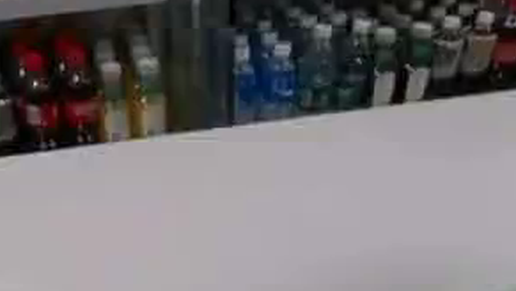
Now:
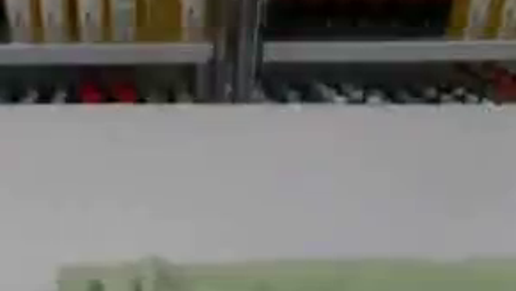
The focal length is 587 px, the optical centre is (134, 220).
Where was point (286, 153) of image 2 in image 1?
[413, 237]
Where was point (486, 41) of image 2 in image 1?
out of view
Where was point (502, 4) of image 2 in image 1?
out of view
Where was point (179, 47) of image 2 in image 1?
out of view
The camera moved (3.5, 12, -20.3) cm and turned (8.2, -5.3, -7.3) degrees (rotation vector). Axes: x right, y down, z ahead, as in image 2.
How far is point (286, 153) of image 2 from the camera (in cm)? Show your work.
Same point in image 1: (413, 237)
Lens distortion: small
Without the rotation = (413, 237) rotated by (-8.2, 5.3, 7.3) degrees = (479, 367)
Parallax in y = 367 - 153 = 214 px
Pixels from centre = 367 - 220 = 147 px
Depth = (focal length · move down - pixels from centre · move ahead) / parallax = (587 · 12 - 147 · (-20.3)) / 214 = (7044 - (-2984.1)) / 214 = 10028.1 / 214 = 46.9 cm
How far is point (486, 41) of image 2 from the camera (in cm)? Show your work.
Same point in image 1: out of view, so can't triangulate
Depth ≈ 127.7 cm
